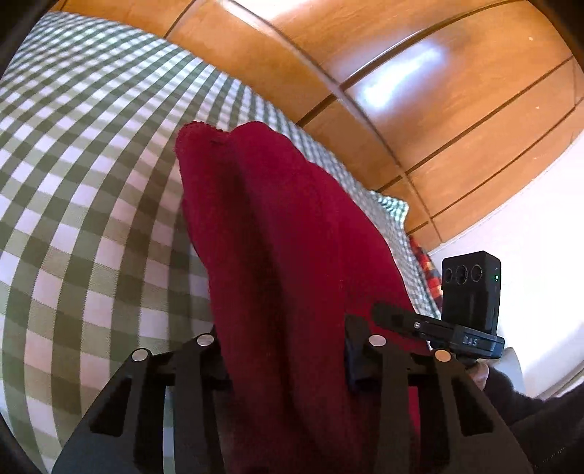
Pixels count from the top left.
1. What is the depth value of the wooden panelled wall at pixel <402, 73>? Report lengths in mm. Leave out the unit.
408
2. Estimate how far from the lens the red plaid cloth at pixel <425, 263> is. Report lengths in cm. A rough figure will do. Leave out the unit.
77
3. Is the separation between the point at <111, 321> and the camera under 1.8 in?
nope
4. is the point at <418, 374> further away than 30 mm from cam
yep
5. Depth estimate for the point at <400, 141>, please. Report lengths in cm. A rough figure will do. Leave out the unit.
60
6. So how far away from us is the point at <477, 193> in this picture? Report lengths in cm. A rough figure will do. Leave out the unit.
85
